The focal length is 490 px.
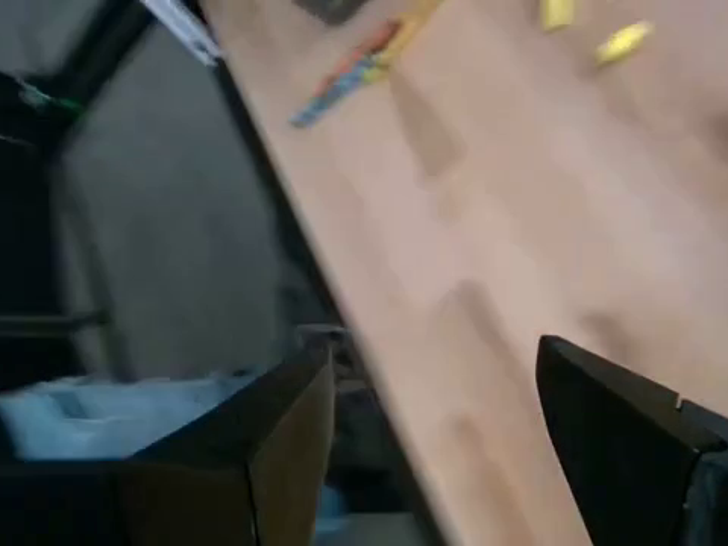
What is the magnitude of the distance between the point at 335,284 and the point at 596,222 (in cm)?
18.4

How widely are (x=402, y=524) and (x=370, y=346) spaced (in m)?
0.12

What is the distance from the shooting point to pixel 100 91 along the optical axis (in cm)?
58.1

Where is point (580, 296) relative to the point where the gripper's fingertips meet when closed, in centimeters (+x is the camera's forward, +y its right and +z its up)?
(16.5, 10.6, 0.5)

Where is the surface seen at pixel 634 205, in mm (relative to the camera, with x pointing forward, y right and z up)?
(261, 150, 37)

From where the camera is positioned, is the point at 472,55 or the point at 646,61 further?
the point at 472,55

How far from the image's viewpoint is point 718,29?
24.6cm

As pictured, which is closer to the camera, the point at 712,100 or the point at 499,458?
the point at 712,100

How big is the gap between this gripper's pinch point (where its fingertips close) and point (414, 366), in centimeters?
22.2

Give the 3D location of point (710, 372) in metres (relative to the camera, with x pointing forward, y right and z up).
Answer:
(0.235, 0.175, -0.050)

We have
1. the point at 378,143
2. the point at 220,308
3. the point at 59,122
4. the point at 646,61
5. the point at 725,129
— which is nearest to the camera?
the point at 725,129

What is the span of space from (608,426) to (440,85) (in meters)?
0.30

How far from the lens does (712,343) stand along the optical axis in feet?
0.77

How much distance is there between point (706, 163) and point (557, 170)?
0.250 feet

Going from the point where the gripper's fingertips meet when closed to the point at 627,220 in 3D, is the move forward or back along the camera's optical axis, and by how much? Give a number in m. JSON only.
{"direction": "forward", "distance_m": 0.154}

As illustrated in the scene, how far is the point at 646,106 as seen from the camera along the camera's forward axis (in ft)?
0.86

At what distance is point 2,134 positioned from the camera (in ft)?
1.88

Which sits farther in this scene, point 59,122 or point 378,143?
point 59,122

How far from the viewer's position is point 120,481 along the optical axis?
36 mm

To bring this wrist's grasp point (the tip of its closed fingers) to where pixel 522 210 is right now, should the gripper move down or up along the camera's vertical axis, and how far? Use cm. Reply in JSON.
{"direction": "up", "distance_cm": 5.7}

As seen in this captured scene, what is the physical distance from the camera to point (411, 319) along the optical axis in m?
0.33

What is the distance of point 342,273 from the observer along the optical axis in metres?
0.36

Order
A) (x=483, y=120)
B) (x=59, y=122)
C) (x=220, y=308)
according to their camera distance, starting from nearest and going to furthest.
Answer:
(x=483, y=120) → (x=59, y=122) → (x=220, y=308)

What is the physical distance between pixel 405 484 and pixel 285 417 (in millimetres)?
280

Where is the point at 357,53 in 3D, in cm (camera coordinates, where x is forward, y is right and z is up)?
(37.6, -0.5, 16.8)

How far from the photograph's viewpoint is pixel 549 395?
3.78 inches

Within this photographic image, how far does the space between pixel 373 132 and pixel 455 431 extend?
21.6 cm
